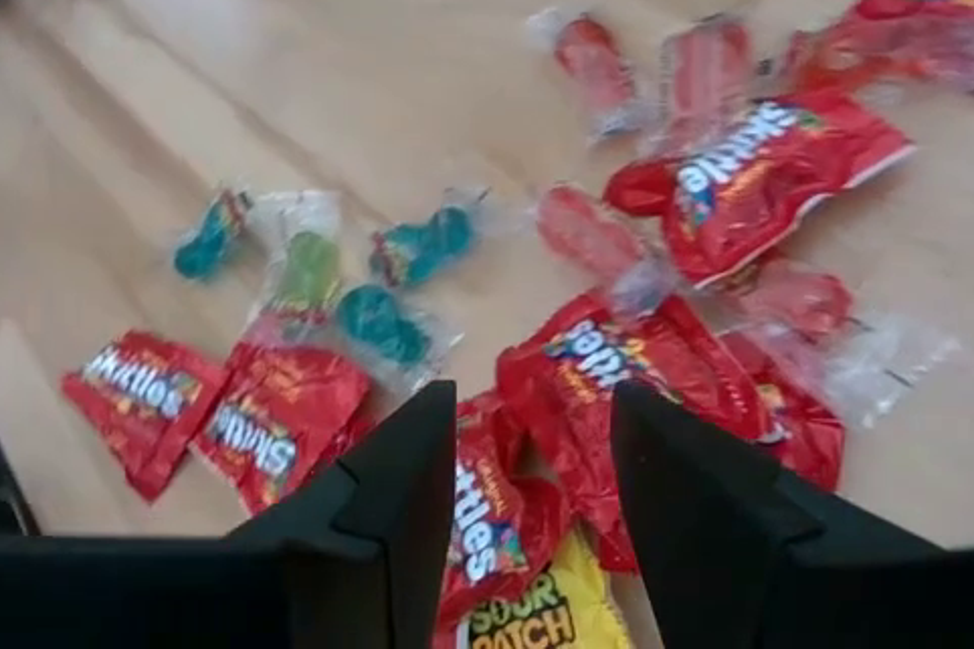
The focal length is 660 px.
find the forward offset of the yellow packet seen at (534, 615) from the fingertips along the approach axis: ~2.3 inches
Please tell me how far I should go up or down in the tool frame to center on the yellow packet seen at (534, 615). down 4.4 inches
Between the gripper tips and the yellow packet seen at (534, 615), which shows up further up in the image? the gripper tips
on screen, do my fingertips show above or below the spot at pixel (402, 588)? above
